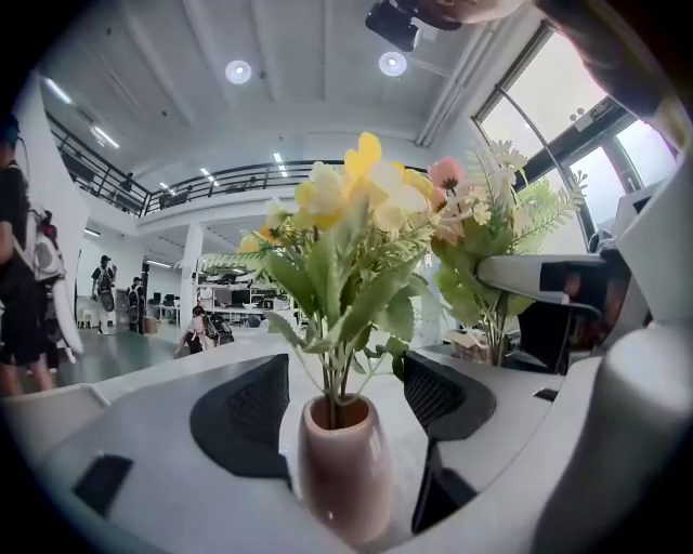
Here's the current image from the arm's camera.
Question: depth from camera for the spot at pixel (329, 150)
Answer: 3.18 m

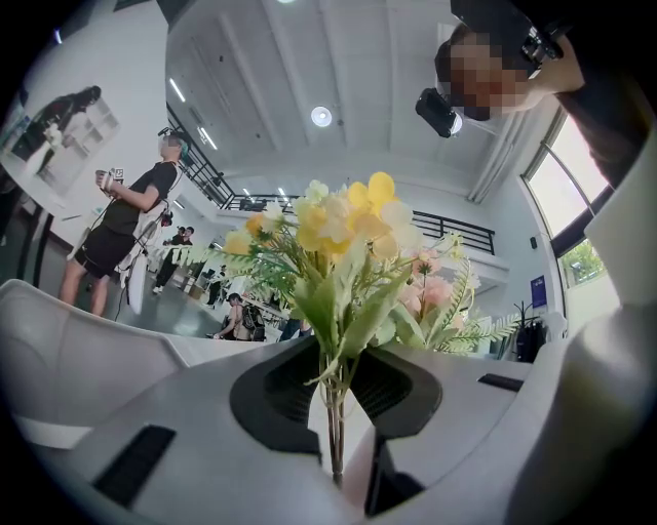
Question: depth from camera for the spot at pixel (224, 223)
Answer: 3.93 m

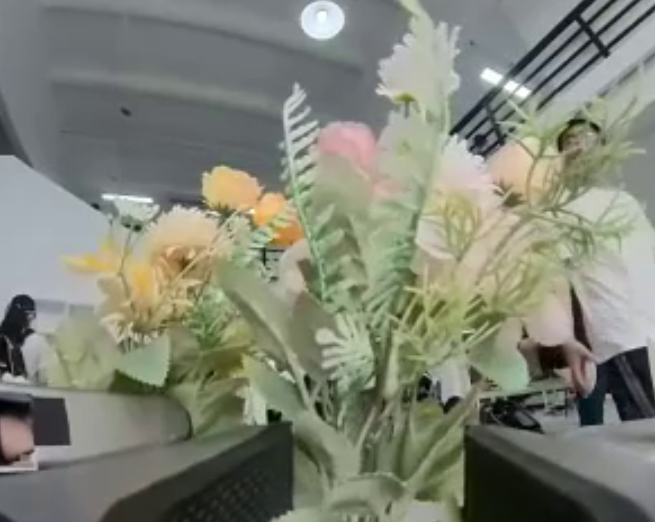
Question: depth from camera for the spot at pixel (318, 106)
Answer: 5.84 m

